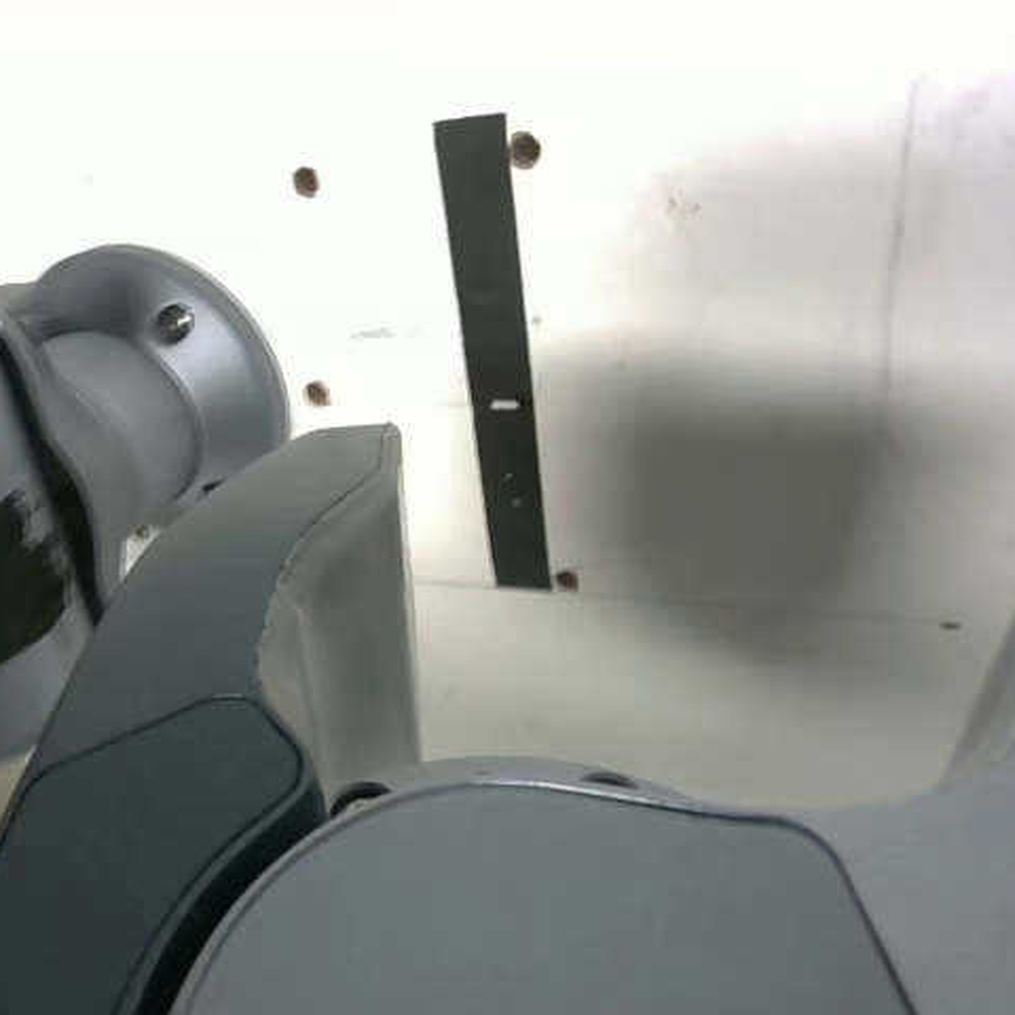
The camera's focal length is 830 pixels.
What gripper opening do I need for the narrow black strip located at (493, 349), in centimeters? 1.8 centimetres.
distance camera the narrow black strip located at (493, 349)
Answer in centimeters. 24.4 centimetres.
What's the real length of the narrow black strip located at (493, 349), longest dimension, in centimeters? 14.7 centimetres.
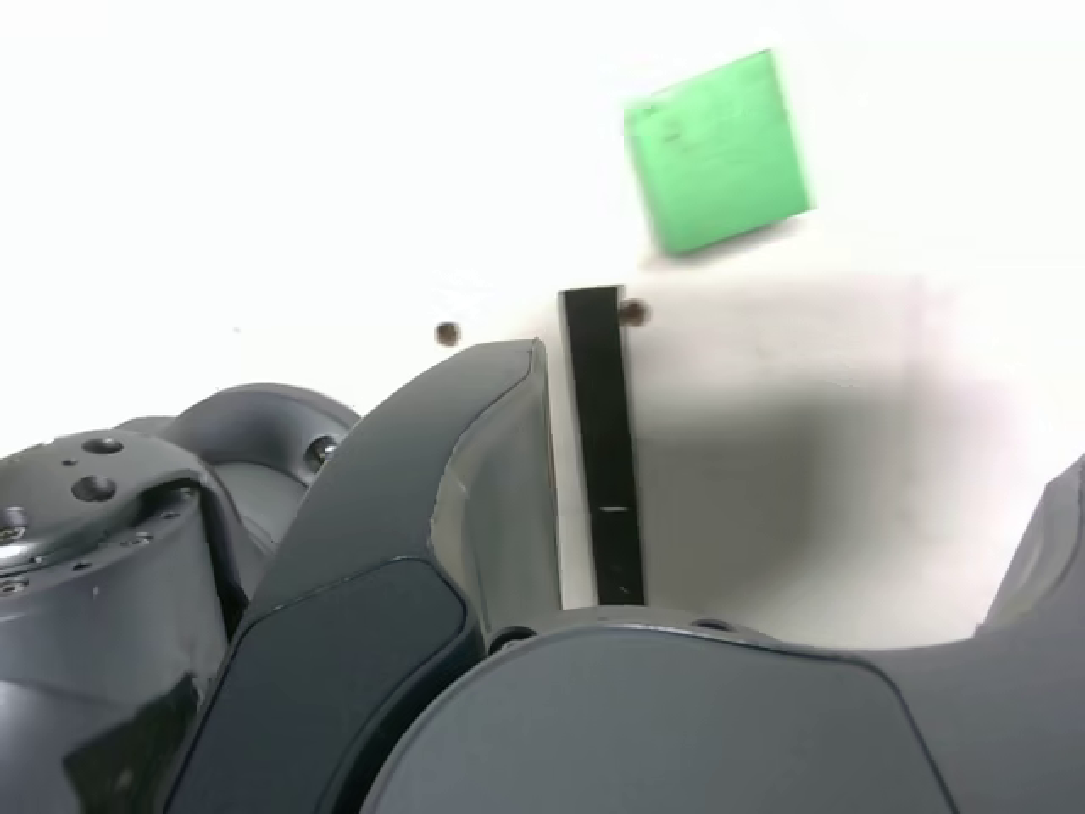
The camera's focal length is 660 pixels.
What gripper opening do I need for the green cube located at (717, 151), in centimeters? 3.9 centimetres.
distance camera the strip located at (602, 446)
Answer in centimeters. 23.6 centimetres.
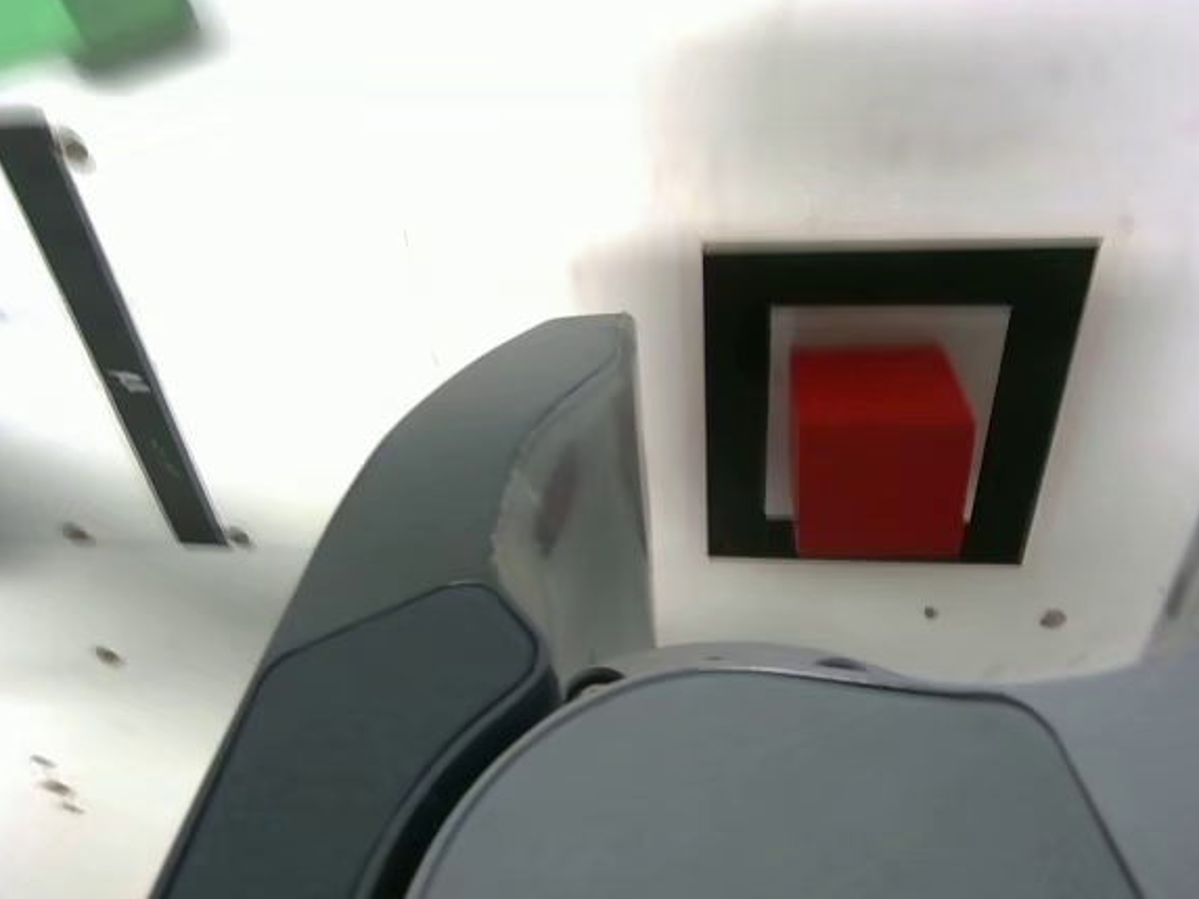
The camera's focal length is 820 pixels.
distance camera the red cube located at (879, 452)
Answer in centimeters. 19.2 centimetres.
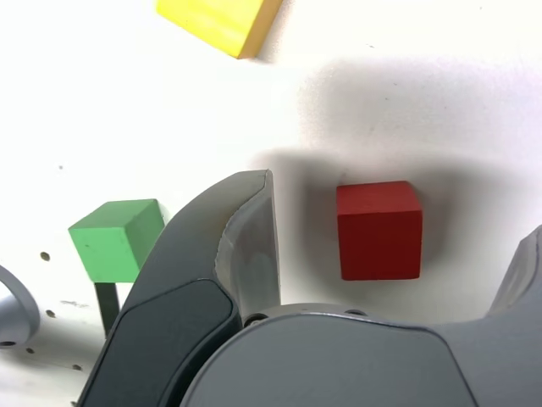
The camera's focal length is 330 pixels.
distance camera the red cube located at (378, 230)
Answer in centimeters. 16.1 centimetres.
